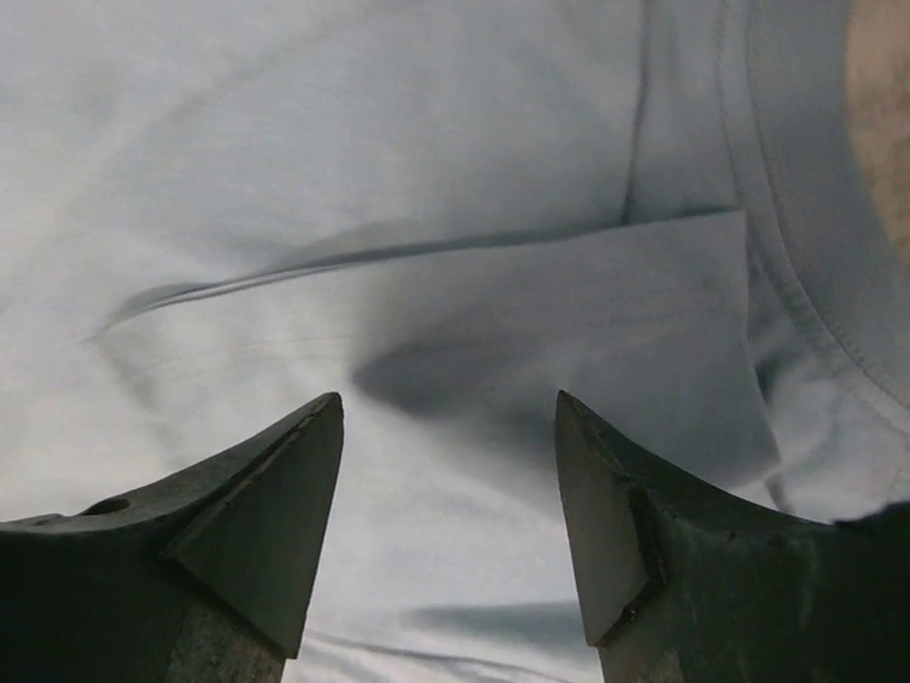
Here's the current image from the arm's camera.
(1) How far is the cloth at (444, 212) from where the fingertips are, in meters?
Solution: 0.054
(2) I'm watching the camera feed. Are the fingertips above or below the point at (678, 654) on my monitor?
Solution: above
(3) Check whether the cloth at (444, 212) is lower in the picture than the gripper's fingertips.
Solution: no
